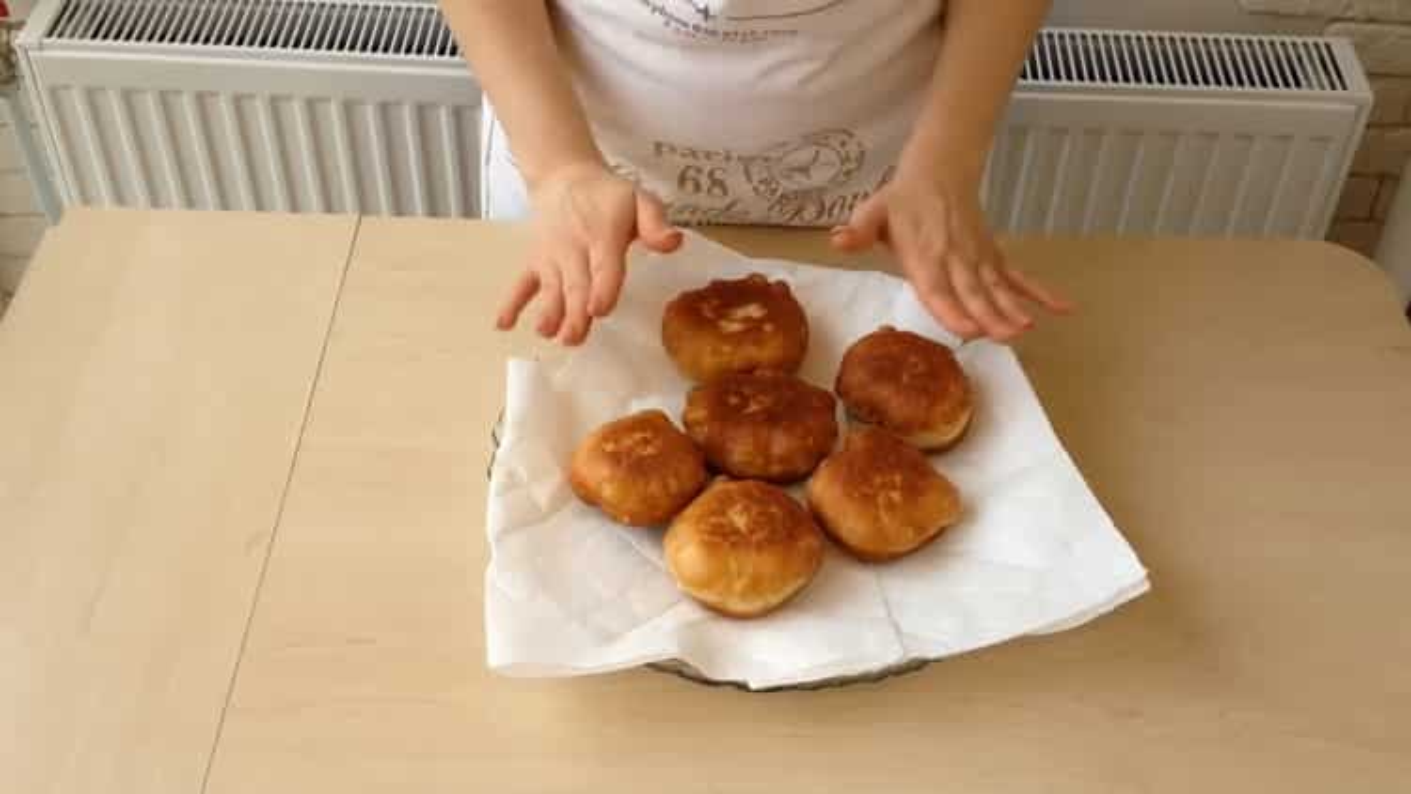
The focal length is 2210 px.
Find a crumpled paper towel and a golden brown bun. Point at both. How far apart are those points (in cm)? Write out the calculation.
Crumpled paper towel: pixel (847, 603), depth ≈ 130.6 cm
Golden brown bun: pixel (744, 548), depth ≈ 128.3 cm
Offset across the image ≈ 7.0 cm
Depth offset = 130.6 - 128.3 = 2.3 cm
Distance = sqrt(offset across the image^2 + depth offset^2) = sqrt(7.0^2 + 2.3^2) = 7.4 cm
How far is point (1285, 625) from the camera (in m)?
1.346
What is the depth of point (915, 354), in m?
1.414
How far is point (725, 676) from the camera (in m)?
1.271
